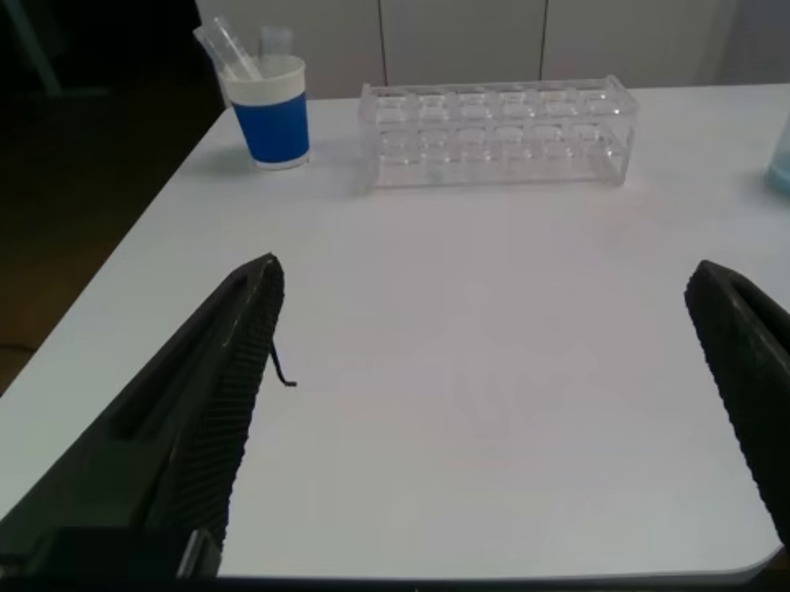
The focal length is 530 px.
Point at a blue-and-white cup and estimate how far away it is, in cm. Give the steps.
Position in the image: (267, 99)
Edges: (262, 59), (270, 167)
Size in the image = sqrt((270 - 262)^2 + (167 - 59)^2) = 108 px
True size ≈ 10.4 cm
Distance = focal length * true size / size in the image = 530 * 10.4 / 108 = 51.0 cm
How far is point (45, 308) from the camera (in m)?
1.586
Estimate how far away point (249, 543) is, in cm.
24.6
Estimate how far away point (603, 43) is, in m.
1.224
